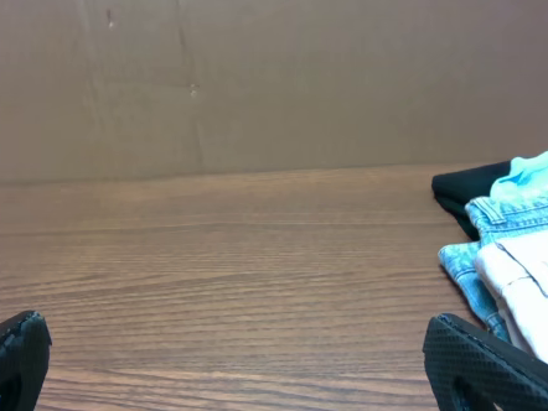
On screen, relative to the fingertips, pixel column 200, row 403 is lower.
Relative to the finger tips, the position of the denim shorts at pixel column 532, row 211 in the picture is higher.
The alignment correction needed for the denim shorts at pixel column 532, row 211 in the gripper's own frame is 10.6 inches to the right and 4.0 inches down.
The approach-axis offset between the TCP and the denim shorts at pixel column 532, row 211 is 10.0 inches.
